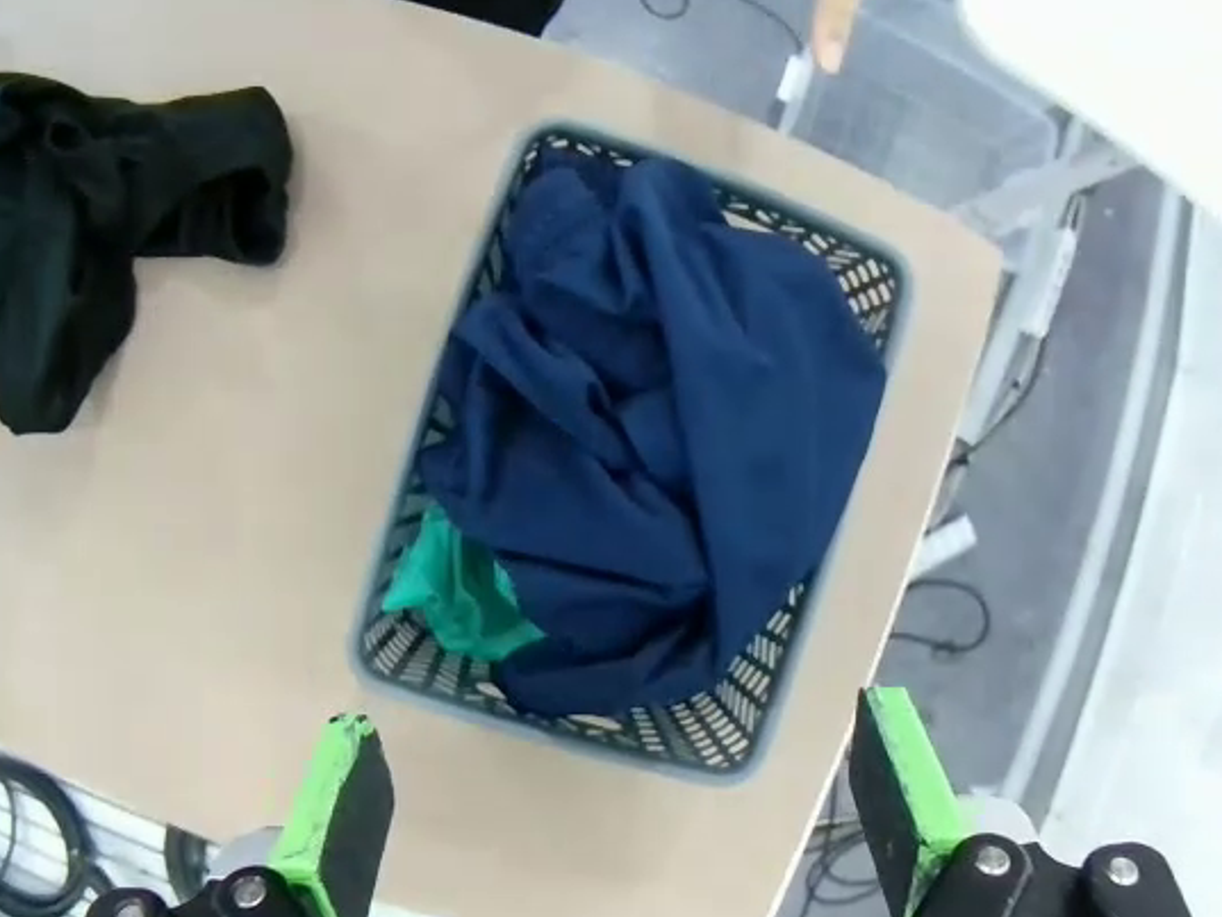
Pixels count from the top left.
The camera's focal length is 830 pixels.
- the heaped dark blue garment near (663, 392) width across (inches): 7.7
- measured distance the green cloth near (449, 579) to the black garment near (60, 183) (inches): 13.4
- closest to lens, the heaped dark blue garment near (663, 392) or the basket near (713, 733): heaped dark blue garment
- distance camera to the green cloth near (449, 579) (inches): 16.6
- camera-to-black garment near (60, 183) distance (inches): 14.7
